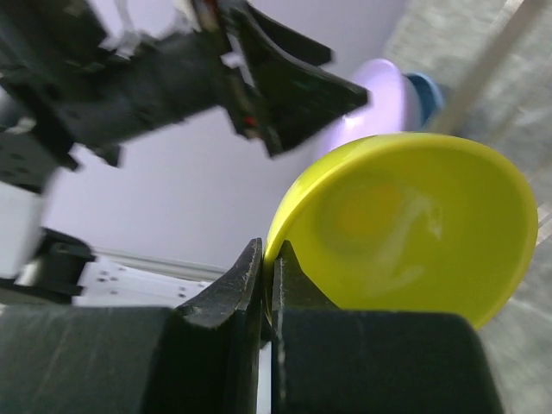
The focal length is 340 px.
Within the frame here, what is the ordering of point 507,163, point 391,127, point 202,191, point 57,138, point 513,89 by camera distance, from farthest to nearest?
1. point 202,191
2. point 391,127
3. point 513,89
4. point 57,138
5. point 507,163

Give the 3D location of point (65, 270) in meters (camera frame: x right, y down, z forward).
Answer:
(-0.277, 0.083, 0.430)

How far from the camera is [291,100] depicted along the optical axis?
224 millimetres

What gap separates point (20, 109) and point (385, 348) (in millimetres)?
283

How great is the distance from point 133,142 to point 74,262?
276mm

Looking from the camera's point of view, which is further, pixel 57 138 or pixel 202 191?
pixel 202 191

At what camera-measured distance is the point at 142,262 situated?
82.0 centimetres

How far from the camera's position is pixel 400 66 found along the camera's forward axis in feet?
1.492

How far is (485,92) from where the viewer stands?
0.963ft

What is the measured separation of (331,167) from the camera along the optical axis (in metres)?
0.118

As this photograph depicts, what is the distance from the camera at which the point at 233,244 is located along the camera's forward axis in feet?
2.772

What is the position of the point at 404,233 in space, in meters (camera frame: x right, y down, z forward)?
(0.062, 0.014, 0.171)

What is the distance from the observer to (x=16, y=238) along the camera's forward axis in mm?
331

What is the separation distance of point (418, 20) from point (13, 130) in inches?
17.91

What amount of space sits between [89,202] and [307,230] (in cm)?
71.9

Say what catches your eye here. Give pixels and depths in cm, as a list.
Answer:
- yellow-green bowl (405, 233): 17.1 cm

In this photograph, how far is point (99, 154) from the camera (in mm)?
255

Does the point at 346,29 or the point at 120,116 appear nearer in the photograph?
the point at 120,116
